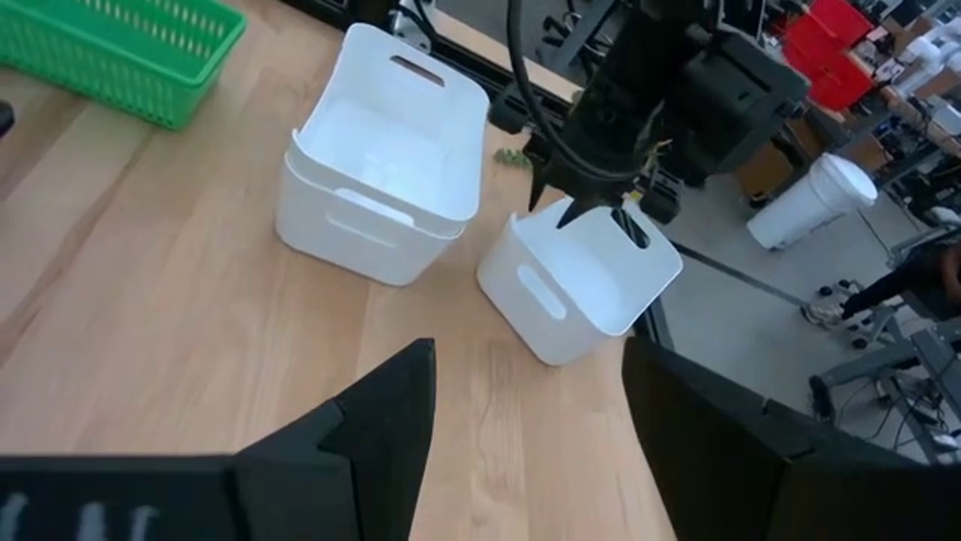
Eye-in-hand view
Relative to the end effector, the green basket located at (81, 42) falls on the left.
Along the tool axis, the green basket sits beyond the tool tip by 256 mm.
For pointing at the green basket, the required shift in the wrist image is up.
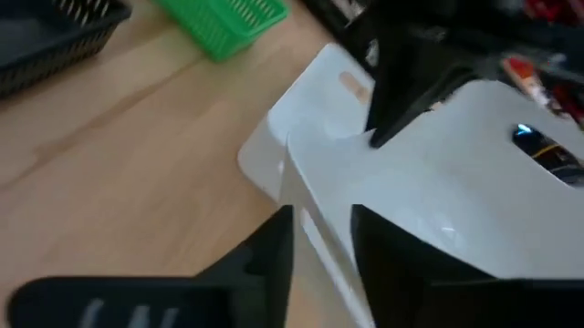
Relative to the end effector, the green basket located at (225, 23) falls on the left.
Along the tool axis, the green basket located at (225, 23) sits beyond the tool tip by 238 mm.
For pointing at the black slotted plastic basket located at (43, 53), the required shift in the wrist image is up.
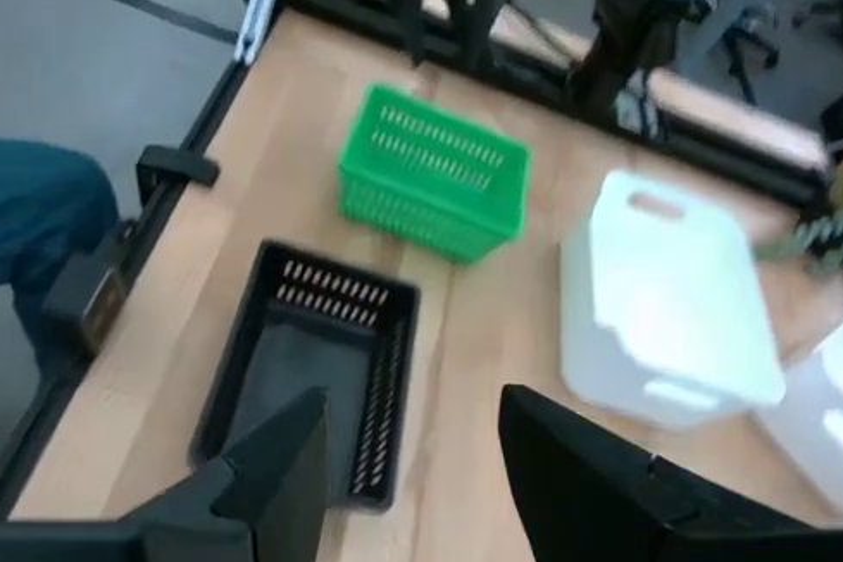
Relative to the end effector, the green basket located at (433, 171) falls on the right.
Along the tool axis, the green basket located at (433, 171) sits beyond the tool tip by 431 mm.
